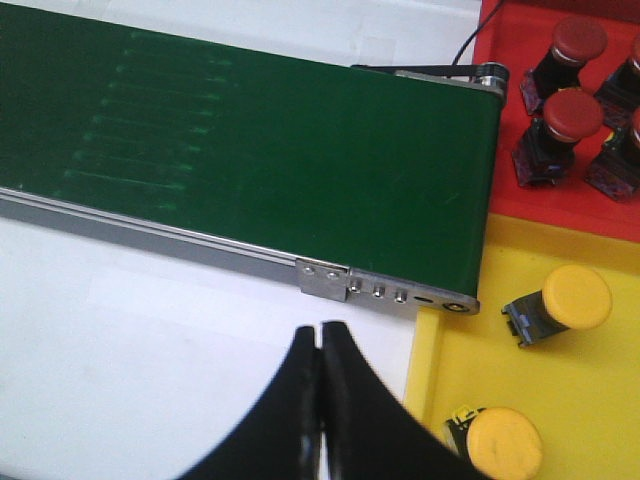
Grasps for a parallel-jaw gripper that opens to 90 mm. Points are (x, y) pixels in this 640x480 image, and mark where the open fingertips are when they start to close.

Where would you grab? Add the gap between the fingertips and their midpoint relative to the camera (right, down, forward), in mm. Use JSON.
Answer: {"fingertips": [[526, 267], [588, 351]], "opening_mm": 60, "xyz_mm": [149, 50, 309]}

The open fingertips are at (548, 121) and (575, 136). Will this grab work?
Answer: No

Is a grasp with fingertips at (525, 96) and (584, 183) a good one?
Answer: Yes

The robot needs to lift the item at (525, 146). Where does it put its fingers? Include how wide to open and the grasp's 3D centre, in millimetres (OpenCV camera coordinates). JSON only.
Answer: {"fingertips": [[514, 137], [598, 136]], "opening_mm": 59, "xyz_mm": [172, -66, 356]}

